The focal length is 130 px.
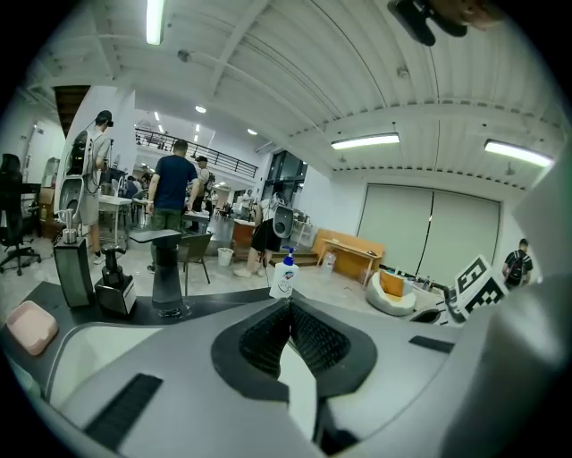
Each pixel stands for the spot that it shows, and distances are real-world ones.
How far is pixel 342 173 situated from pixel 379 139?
7.459ft

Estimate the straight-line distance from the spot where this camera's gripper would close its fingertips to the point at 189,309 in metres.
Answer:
0.307

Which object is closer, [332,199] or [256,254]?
[256,254]

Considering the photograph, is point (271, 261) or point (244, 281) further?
point (271, 261)

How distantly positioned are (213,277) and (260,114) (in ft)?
9.706

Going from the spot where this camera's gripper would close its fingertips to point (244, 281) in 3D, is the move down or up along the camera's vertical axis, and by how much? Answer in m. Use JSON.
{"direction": "down", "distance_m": 0.647}

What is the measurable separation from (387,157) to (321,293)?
318.1 centimetres

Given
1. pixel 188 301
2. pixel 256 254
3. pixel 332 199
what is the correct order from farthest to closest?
pixel 332 199
pixel 256 254
pixel 188 301

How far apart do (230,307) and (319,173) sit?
478.2 centimetres

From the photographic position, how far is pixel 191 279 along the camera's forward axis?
4.712ft

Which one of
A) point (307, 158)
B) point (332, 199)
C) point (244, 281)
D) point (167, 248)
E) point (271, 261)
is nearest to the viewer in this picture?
point (167, 248)

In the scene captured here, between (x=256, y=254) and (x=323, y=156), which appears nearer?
(x=256, y=254)

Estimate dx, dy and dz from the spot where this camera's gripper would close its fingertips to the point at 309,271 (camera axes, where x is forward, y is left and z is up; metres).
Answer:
(2.844, -0.455, -0.825)

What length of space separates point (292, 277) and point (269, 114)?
2925 mm

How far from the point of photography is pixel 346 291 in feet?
7.608

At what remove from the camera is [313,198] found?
4496mm

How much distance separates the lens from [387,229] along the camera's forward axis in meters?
3.016

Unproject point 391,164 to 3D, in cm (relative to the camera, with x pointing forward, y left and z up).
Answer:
(257.3, -243.5, 163.8)

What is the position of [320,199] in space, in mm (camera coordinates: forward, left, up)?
(4303, -1029, 1073)

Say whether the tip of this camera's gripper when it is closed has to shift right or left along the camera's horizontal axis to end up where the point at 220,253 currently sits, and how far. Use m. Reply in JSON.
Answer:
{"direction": "left", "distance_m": 1.133}

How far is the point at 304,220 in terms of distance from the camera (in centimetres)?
397.1

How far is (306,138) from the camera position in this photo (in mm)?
2374

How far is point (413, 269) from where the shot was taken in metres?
2.532

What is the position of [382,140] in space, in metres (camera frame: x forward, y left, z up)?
(1.567, -1.403, 1.387)

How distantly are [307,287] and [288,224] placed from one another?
3.699 feet

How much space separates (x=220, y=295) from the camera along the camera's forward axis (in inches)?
13.40

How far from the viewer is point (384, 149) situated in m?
2.190
